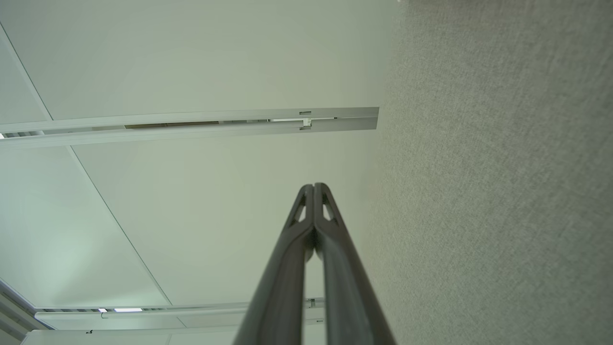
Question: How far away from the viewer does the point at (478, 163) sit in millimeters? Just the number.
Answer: 172

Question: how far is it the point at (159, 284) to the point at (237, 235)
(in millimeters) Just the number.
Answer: 614

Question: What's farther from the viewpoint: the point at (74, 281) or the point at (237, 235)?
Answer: point at (74, 281)

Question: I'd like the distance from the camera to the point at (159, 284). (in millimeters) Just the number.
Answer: 1214

